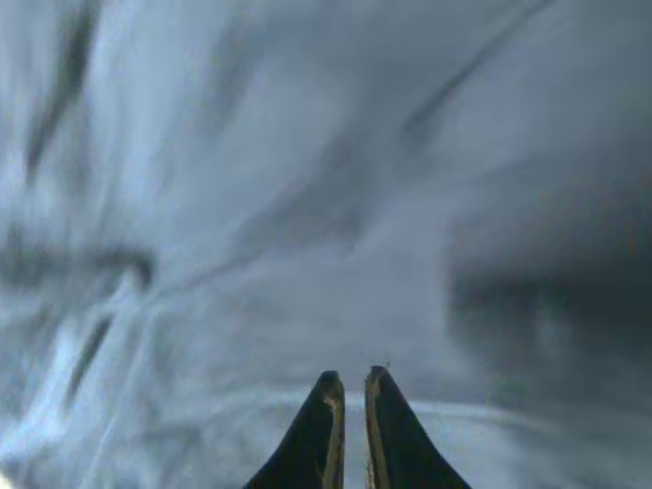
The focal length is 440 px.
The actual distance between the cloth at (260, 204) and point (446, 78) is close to 77 mm.
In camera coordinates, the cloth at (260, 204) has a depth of 162 mm.
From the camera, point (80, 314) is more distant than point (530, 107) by 85 mm.
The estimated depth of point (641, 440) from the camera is 114 mm.
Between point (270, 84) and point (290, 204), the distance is 43 mm.
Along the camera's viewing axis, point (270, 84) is 157 mm out.
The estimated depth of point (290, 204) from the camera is 157 mm.
